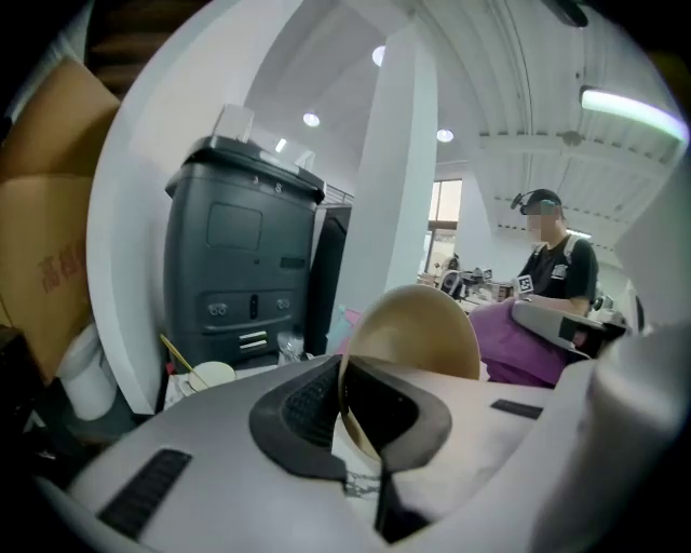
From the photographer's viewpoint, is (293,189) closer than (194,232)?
No

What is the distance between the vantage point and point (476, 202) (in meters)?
3.55

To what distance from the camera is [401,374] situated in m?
0.08

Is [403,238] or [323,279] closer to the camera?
[403,238]

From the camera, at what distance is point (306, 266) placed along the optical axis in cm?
66.5

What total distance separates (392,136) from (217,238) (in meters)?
0.68

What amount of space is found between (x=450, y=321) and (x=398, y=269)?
412 millimetres

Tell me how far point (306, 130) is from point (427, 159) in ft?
14.94

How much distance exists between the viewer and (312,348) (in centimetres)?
93.5

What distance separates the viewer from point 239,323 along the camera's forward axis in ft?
1.58

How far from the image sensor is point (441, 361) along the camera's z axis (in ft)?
0.42

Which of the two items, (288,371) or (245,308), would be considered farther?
(245,308)

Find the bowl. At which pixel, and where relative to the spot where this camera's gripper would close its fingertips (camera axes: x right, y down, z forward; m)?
(420, 329), offset (0.060, -0.006, 0.025)

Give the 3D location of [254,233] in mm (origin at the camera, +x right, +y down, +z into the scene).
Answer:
(-281, -136, 466)

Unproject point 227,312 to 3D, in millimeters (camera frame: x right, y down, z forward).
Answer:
(-370, 113, 448)

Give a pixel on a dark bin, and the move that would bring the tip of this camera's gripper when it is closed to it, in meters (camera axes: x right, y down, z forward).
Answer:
(240, 270), offset (-0.330, -0.074, 0.347)

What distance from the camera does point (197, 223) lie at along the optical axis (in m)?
0.34

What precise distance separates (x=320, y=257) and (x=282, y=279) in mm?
387

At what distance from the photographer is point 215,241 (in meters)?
0.39
